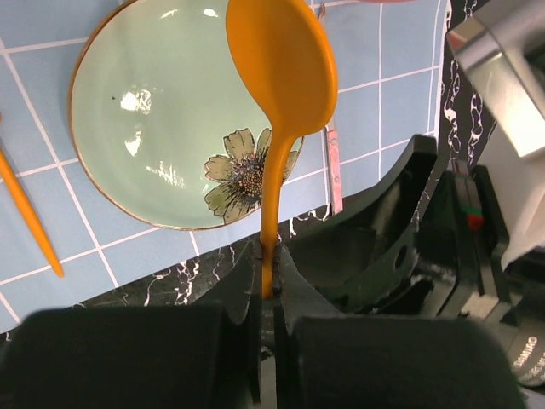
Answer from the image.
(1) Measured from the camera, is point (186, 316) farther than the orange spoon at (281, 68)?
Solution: No
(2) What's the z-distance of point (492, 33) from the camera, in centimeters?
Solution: I'd say 8.3 cm.
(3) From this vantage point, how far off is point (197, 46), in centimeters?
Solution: Estimated at 26.6 cm.
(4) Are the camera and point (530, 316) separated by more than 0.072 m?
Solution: Yes
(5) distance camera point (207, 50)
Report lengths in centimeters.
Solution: Close to 27.1 cm.
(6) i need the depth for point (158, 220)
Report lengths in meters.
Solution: It's roughly 0.294 m from the lens.
